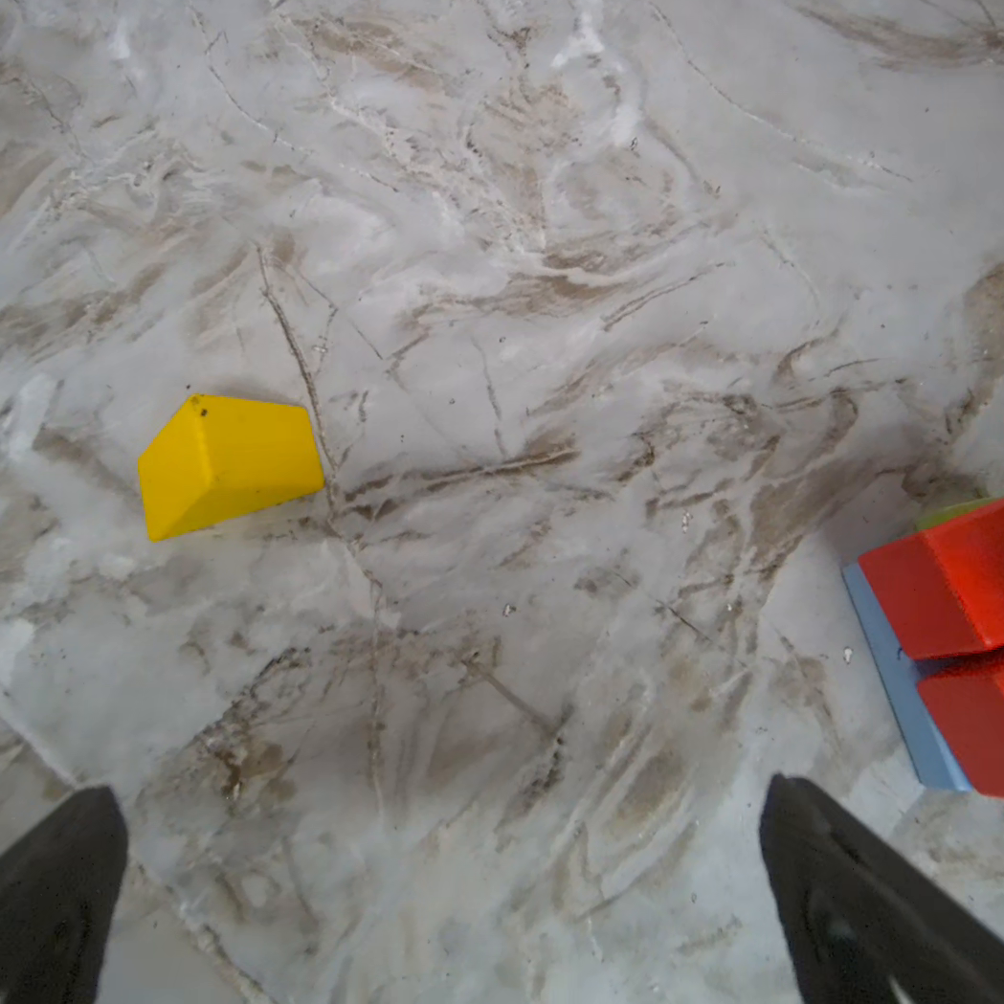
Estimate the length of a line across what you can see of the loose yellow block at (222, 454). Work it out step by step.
Real span ≈ 5.6 cm
Endpoints: (140, 478), (312, 429)
Span in the image = √((312 − 140)² + (478 − 429)²) = 179 px
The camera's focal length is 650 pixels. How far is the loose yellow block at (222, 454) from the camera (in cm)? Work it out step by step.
Depth = focal length × real span / span in the image = 650 × 5.6 / 179 = 20.3 cm
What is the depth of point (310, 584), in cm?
20.4
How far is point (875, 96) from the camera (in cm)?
27.1
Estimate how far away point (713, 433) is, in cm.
22.1
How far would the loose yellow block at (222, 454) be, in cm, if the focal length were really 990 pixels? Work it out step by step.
Depth = focal length × real span / span in the image = 990 × 5.6 / 179 = 31.0 cm
